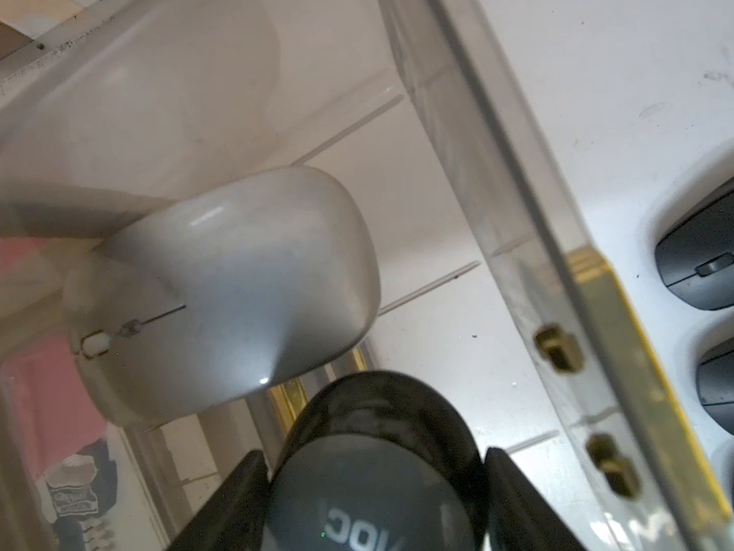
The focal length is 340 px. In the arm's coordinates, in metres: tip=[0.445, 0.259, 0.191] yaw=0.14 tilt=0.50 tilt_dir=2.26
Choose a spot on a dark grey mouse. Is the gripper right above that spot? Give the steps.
Dark grey mouse: at (377, 533)
Where the gripper would land: (370, 473)
Gap right in the picture ≈ 0.007 m
Gap up in the picture ≈ -0.002 m
Picture right, in the arm's axes = (cos(yaw), sin(yaw)) = (cos(0.14), sin(0.14)) = (0.990, 0.140)
Picture up, in the arm's axes = (-sin(yaw), cos(yaw)) = (-0.140, 0.990)
Move = gap right * picture right + gap up * picture up = 0.007 * (0.990, 0.140) + (-0.002) * (-0.140, 0.990) = (0.007, -0.001) m
New position = tip + move = (0.445, 0.259) + (0.007, -0.001) = (0.452, 0.258) m
Distance to move = sqrt(0.007^2 + (-0.001)^2) = 0.007 m
Lined up (within 0.02 m)? 0.007 < 0.02, so yes
